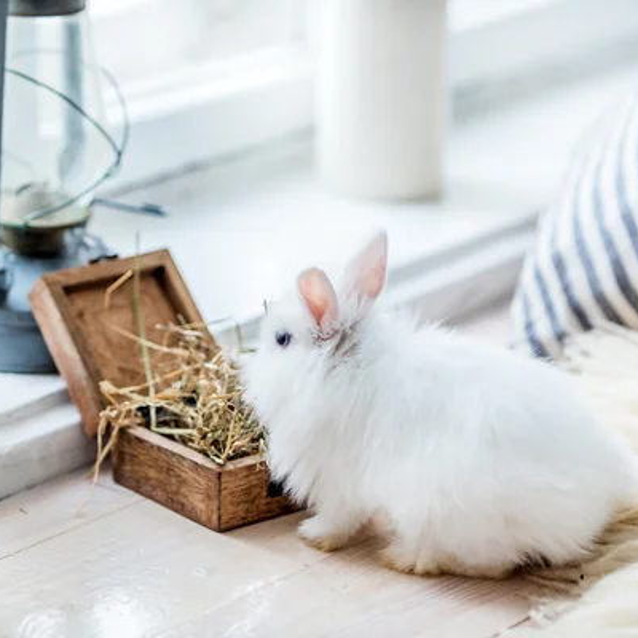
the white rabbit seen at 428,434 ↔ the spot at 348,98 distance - 0.48 m.
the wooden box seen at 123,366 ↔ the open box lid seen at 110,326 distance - 0.03 m.
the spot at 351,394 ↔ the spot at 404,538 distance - 0.08 m.
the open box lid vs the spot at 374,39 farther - The spot at 374,39.
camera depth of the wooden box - 1.44 m.
